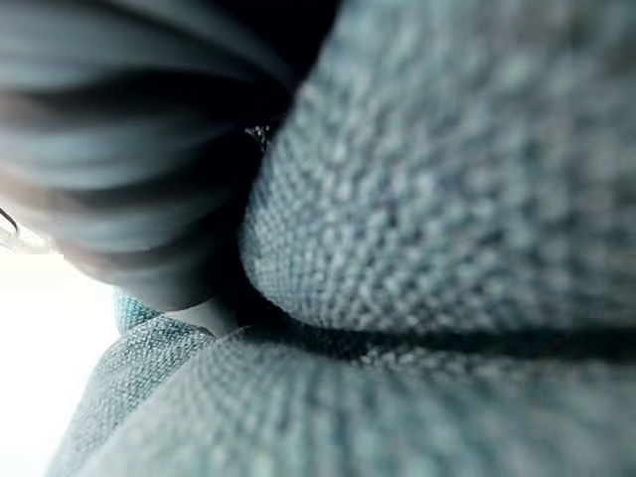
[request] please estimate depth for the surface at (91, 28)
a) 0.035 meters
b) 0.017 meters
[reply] a
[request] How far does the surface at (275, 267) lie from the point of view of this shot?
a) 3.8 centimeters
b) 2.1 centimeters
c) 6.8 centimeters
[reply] c
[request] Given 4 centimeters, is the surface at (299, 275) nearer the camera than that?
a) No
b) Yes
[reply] a
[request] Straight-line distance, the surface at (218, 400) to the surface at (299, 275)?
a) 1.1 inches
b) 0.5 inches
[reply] a
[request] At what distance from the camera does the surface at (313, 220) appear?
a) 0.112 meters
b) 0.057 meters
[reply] b
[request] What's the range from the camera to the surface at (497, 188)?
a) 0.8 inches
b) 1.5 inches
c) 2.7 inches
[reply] b
